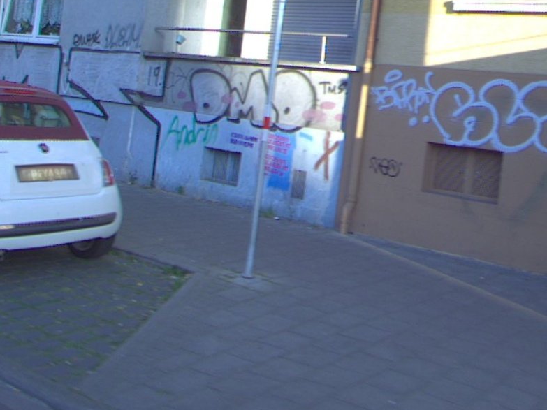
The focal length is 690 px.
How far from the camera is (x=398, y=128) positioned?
8.41 metres

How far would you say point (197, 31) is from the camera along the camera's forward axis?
40.4 ft

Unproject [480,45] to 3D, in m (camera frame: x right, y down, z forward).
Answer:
(2.42, -1.78, 7.72)

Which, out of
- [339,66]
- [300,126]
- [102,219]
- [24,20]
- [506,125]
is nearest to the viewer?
[102,219]

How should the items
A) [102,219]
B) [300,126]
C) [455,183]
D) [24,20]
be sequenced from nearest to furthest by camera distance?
[102,219] < [455,183] < [300,126] < [24,20]

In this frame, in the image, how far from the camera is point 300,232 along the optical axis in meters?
8.70

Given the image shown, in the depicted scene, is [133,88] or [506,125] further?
[133,88]

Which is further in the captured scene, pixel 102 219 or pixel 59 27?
pixel 59 27

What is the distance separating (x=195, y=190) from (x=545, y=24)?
574 cm

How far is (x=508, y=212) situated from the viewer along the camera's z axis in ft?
24.6

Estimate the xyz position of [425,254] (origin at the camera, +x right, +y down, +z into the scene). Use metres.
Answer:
(1.76, 0.56, 7.89)

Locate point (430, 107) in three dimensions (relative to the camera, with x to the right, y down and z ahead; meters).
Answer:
(1.90, -1.12, 8.09)

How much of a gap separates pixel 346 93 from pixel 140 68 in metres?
4.12

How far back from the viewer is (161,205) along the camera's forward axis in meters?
9.77

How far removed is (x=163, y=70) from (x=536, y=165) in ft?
21.0

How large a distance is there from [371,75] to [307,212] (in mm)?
2003

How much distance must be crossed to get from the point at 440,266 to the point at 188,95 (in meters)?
5.34

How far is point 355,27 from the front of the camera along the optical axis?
29.0 ft

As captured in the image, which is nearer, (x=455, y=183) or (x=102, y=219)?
(x=102, y=219)

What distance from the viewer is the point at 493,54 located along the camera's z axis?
24.9 feet

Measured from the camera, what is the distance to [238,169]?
34.5ft

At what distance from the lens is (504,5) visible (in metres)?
7.43

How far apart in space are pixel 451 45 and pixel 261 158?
3.26 m
